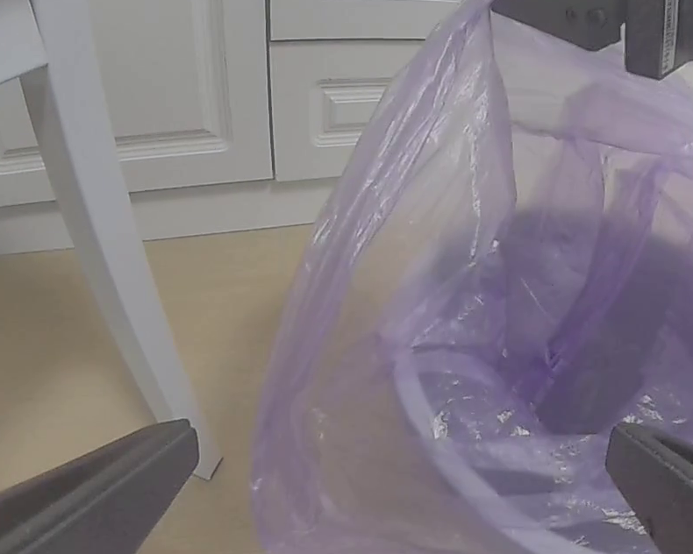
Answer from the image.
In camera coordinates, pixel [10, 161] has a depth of 47.4 cm.
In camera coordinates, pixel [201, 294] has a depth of 54.2 cm.
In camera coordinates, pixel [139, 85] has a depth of 45.0 cm.
